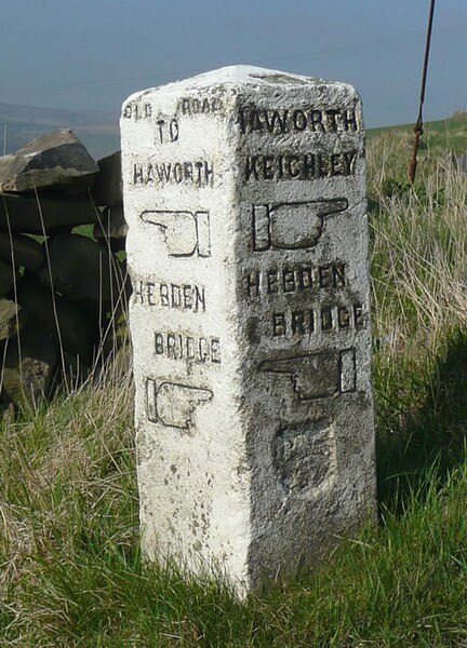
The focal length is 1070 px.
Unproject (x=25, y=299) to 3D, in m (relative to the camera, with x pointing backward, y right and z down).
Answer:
(-5.79, -1.13, -0.13)

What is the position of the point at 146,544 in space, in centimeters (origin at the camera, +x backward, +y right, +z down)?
(-362, -30, 75)

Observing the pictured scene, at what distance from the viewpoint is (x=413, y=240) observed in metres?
6.45

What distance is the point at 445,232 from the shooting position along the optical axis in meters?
6.64

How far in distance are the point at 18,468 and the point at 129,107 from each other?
5.11 ft

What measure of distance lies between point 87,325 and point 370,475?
9.14 ft

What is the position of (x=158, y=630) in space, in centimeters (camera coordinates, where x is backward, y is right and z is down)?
(-312, -22, 90)

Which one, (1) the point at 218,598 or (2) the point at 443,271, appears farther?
(2) the point at 443,271

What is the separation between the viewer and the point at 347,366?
11.3 feet

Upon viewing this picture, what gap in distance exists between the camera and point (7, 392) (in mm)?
5648

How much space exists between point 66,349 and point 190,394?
265 centimetres

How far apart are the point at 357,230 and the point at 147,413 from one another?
0.91m

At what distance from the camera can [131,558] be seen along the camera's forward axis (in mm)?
3705

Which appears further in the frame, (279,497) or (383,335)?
(383,335)

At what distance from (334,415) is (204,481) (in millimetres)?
467

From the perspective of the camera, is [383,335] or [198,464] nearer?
[198,464]

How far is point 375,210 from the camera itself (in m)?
8.15

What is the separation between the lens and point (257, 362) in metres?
3.23

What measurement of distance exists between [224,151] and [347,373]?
0.83 meters

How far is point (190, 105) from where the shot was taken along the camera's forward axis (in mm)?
3201

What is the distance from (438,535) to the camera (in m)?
3.46
